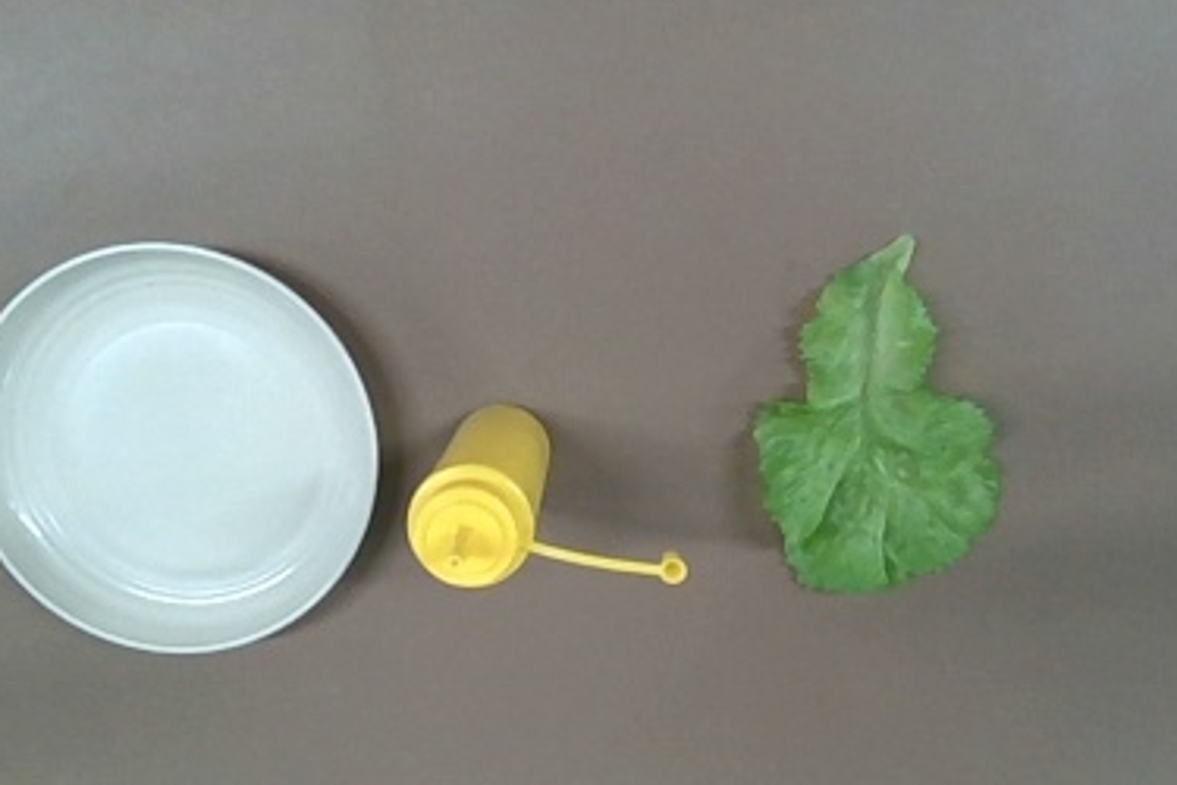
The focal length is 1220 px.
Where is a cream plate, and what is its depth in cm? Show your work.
Pixel: (167, 453)
Endpoints: (169, 246), (169, 651)
Apparent size = 651 - 246 = 405 px
Real size ≈ 19.6 cm
Depth = focal length · real size / apparent size = 1220 · 19.6 / 405 = 59.0 cm
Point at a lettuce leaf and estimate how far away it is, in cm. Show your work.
Pixel: (880, 475)
Endpoints: (814, 315), (923, 572)
Apparent size = √((923 - 814)² + (572 - 315)²) = 279 px
Real size ≈ 13.8 cm
Depth = focal length · real size / apparent size = 1220 · 13.8 / 279 = 60.3 cm
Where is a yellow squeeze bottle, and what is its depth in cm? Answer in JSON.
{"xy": [475, 507], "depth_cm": 44.0}
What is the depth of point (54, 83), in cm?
56.5
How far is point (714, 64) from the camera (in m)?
0.561
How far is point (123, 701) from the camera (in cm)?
61.9
